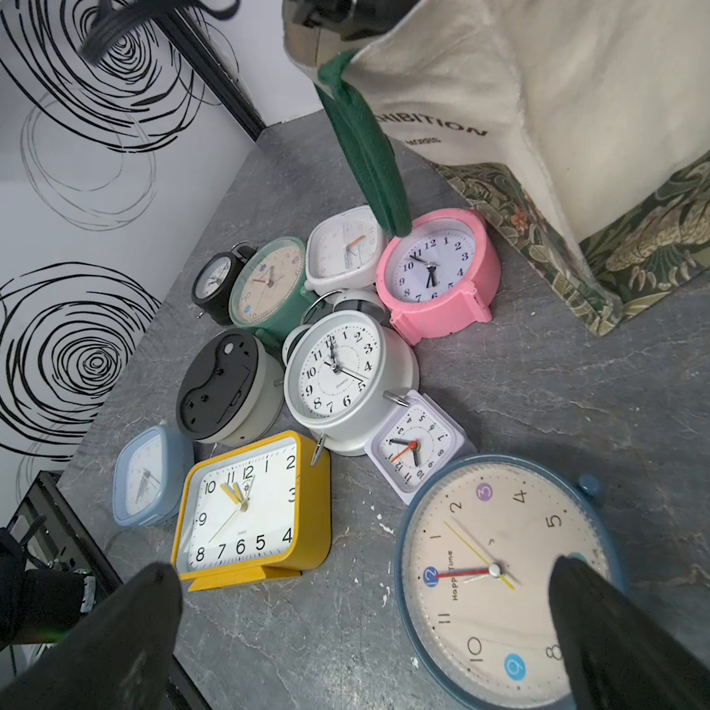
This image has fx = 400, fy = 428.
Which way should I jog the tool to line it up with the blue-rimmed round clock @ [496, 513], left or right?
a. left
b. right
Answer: b
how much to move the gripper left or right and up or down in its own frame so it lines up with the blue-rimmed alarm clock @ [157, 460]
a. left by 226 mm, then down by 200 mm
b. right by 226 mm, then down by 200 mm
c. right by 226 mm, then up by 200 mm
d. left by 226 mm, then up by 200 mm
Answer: a
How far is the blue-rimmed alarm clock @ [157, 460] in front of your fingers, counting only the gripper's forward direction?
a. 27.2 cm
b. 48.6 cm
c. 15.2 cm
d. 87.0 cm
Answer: a
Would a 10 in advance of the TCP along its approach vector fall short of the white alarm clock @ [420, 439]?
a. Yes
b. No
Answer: b
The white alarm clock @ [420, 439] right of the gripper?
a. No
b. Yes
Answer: b
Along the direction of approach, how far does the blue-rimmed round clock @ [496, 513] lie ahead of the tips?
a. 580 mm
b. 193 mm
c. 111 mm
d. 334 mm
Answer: c
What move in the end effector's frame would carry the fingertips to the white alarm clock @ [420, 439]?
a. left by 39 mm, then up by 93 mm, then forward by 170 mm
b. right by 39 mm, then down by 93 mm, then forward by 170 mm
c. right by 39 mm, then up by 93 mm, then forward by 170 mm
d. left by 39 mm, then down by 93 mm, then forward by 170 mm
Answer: b
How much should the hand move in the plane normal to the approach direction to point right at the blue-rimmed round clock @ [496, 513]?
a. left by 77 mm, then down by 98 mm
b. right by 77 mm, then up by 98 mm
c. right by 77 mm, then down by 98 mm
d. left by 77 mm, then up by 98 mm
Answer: c
